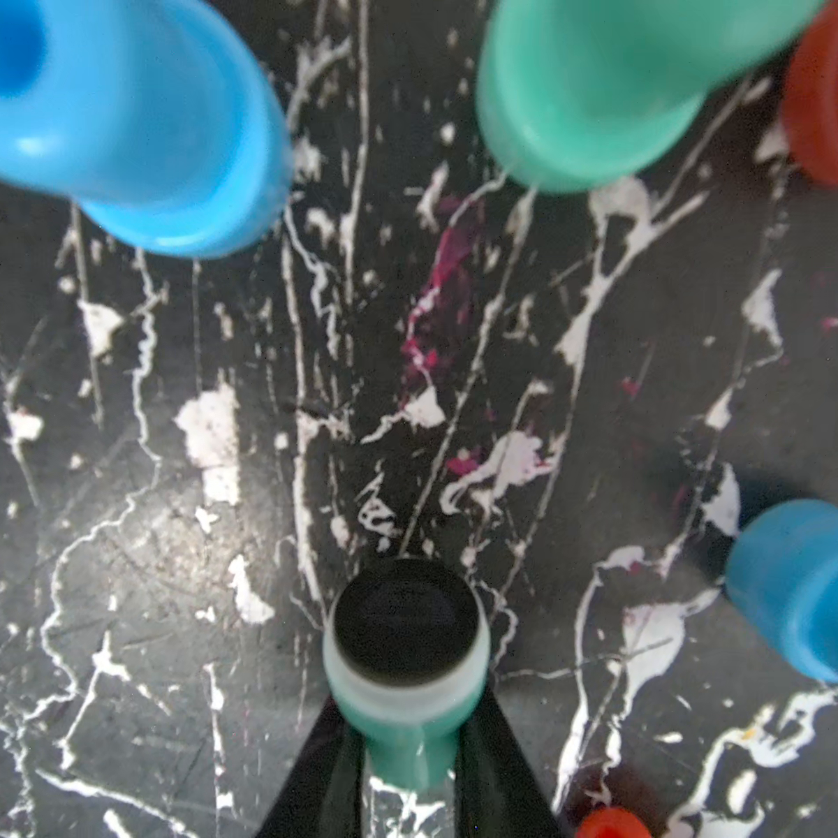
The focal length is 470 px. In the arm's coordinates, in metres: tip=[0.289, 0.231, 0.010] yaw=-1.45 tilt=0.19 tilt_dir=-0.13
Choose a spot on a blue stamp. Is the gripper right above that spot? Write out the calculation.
Blue stamp: at (88, 122)
Going straight down, the gripper lands at: (416, 691)
Gap right in the picture ≈ -0.026 m
Gap up in the picture ≈ 0.085 m
Picture right, in the arm's axes = (cos(yaw), sin(yaw)) = (cos(-1.45), sin(-1.45)) = (0.121, -0.993)
Picture up, in the arm's axes = (-sin(yaw), cos(yaw)) = (0.993, 0.121)
Move = gap right × picture right + gap up × picture up = -0.026 × (0.121, -0.993) + 0.085 × (0.993, 0.121) = (0.081, 0.036) m
New position = tip + move = (0.289, 0.231) + (0.081, 0.036) = (0.370, 0.267) m
Length of the move = √(0.081² + 0.036²) = 0.089 m
Lined up (within 0.02 m)? 0.089 ≥ 0.02, so no
